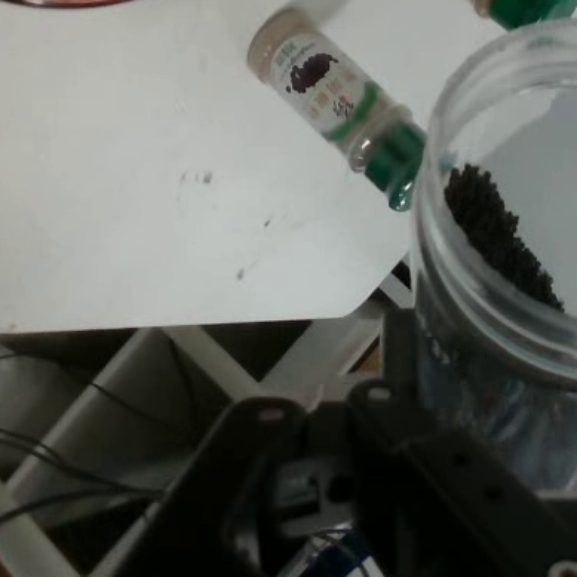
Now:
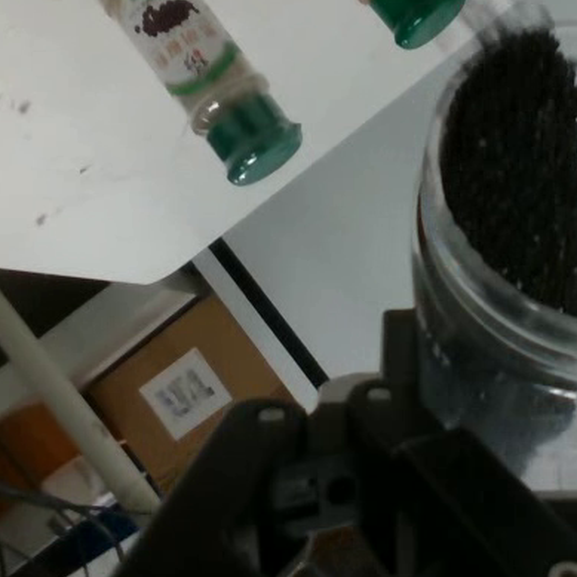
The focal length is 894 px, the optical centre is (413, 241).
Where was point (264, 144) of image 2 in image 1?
[416, 168]
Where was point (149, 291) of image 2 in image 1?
[347, 323]
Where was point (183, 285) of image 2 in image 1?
[374, 312]
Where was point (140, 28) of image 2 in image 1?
[290, 88]
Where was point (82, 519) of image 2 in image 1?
[326, 545]
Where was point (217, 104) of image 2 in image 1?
[368, 141]
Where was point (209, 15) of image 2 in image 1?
[348, 62]
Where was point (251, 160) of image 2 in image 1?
[407, 186]
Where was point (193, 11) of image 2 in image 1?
[333, 61]
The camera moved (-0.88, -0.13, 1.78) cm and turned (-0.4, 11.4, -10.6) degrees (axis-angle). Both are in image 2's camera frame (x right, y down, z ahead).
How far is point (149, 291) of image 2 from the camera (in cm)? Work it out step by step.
In image 1: (347, 323)
Lens distortion: small
Without the rotation = (347, 323) rotated by (0.4, -11.4, 10.6) degrees = (150, 289)
Shift in y = 289 − 291 = -2 px, too small to triangulate
Depth by eye ≈ 114.9 cm
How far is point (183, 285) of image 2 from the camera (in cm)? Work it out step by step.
In image 1: (374, 312)
Lens distortion: small
Without the rotation = (374, 312) rotated by (0.4, -11.4, 10.6) degrees = (180, 282)
Shift in x = 180 − 183 = -3 px, too small to triangulate
Depth by eye ≈ 121.4 cm
